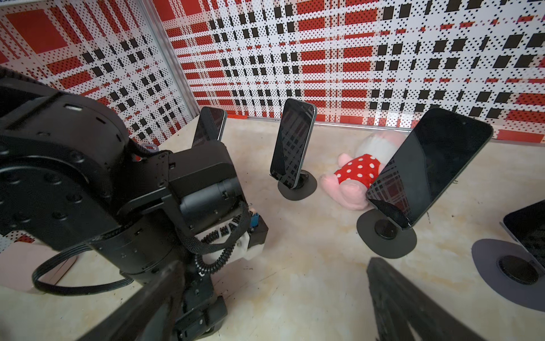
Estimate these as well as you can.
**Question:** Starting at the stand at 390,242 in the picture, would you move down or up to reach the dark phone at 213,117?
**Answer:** up

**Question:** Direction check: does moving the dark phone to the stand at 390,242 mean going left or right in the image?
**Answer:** right

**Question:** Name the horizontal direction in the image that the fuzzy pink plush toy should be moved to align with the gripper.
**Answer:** left

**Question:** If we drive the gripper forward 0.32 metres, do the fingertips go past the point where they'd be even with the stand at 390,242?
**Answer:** yep

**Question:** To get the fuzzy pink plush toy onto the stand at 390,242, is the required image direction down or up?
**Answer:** down

